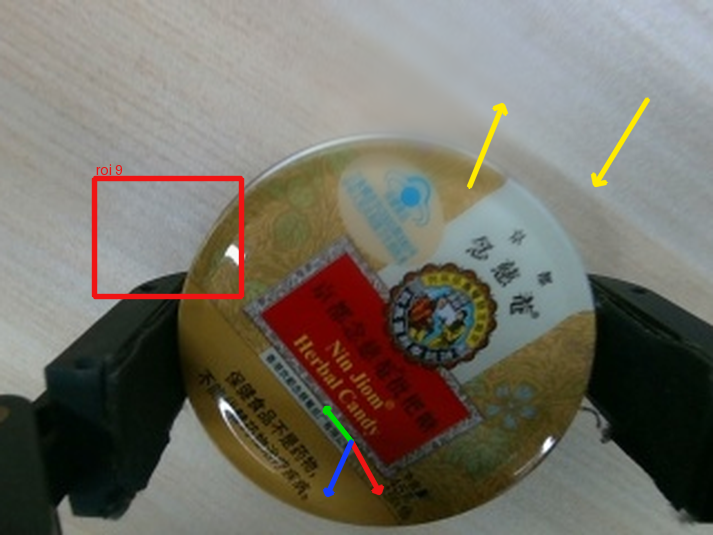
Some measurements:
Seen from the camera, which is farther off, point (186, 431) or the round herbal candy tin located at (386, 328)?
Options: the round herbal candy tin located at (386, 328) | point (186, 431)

point (186, 431)

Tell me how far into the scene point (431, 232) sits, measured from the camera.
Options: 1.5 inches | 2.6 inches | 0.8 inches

2.6 inches

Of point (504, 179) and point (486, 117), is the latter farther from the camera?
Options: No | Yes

Yes

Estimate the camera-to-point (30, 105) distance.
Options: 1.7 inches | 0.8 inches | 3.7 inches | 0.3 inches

3.7 inches

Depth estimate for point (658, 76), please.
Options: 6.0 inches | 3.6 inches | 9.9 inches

3.6 inches

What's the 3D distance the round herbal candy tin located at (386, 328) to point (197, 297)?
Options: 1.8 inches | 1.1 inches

1.1 inches

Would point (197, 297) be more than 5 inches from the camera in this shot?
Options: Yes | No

No

